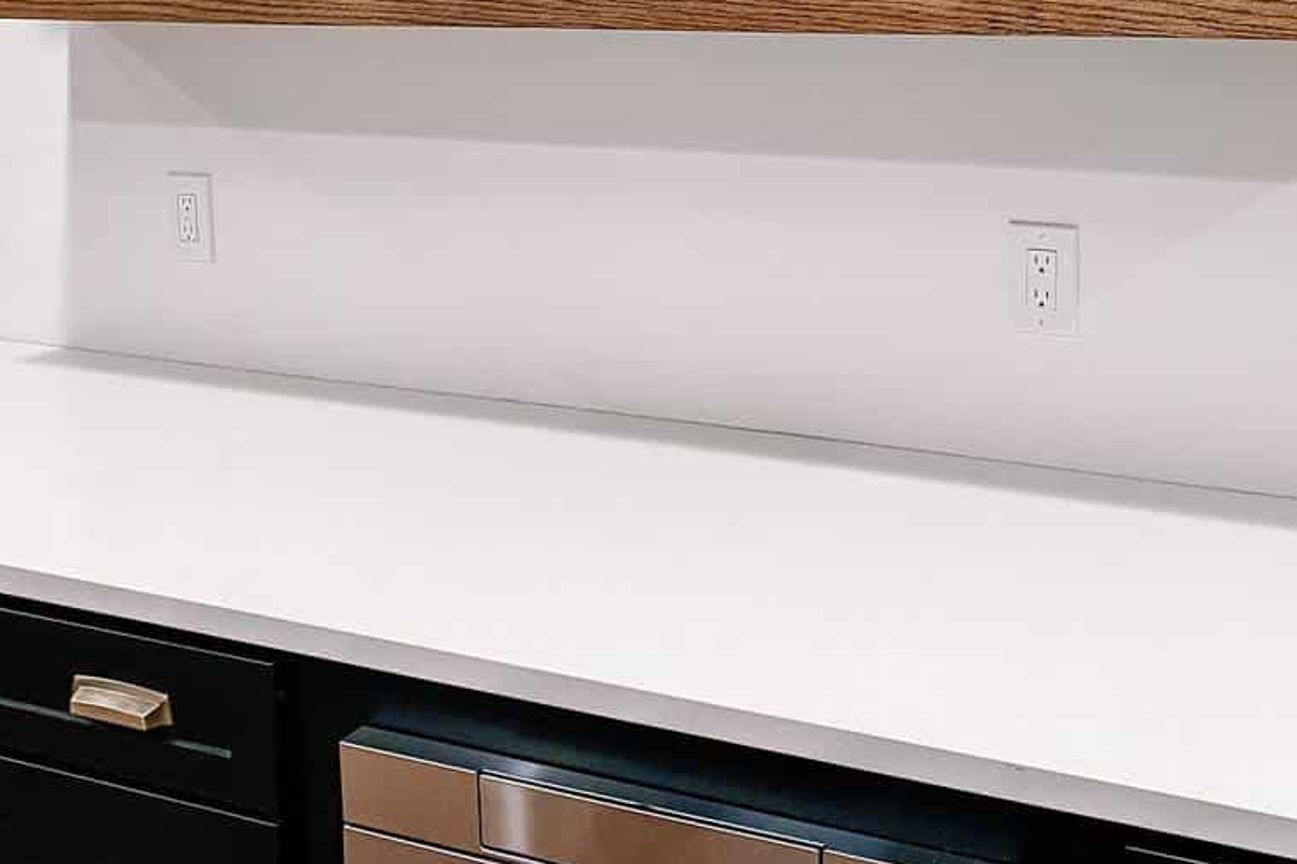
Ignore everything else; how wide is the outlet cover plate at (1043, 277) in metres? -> Around 0.07 m, I'd say.
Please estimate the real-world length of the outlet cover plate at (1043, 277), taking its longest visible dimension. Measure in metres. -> Approximately 0.11 m.
